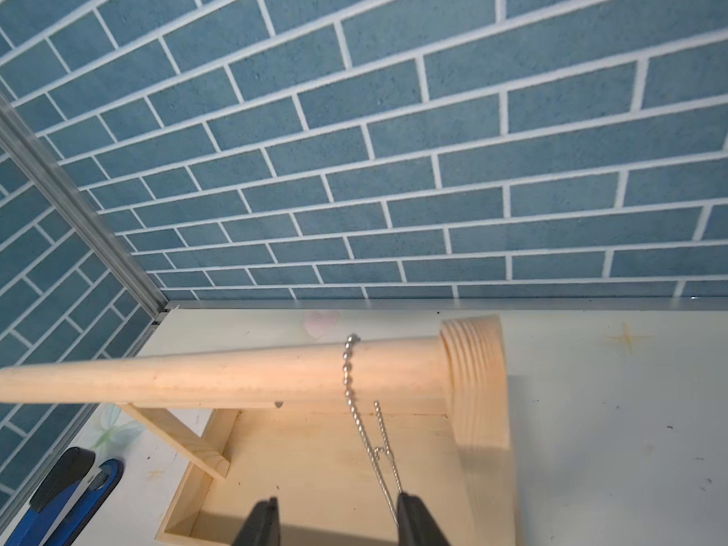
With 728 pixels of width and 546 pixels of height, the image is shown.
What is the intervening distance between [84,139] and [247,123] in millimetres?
269

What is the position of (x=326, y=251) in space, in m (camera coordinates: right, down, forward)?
(-0.053, -0.026, 0.507)

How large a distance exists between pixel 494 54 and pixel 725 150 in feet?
0.62

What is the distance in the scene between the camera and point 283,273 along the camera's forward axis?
0.56 meters

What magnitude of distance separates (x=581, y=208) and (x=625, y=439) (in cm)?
19.5

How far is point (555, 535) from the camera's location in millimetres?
278

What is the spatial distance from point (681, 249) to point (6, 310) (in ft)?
2.67

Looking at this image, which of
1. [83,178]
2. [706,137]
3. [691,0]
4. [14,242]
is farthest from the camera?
[83,178]

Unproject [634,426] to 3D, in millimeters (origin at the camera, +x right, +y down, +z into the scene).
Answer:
(221, 119, 323)

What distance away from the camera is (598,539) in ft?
0.89

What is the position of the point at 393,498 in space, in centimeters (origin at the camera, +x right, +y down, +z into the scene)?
(2.5, 18.6, 32.0)

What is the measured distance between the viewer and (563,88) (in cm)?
32.6

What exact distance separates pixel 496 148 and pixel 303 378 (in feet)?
1.04

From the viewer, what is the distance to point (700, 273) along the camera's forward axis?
0.40m

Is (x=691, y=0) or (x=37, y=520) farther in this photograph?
(x=37, y=520)

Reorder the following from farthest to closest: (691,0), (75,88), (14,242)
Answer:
(14,242)
(75,88)
(691,0)

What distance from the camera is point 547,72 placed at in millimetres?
322

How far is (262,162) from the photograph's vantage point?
1.456ft

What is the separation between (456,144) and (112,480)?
51.3cm

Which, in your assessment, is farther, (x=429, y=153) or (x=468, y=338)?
(x=429, y=153)

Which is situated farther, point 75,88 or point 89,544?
point 75,88

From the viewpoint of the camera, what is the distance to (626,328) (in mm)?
390

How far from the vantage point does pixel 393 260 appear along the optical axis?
0.49 m
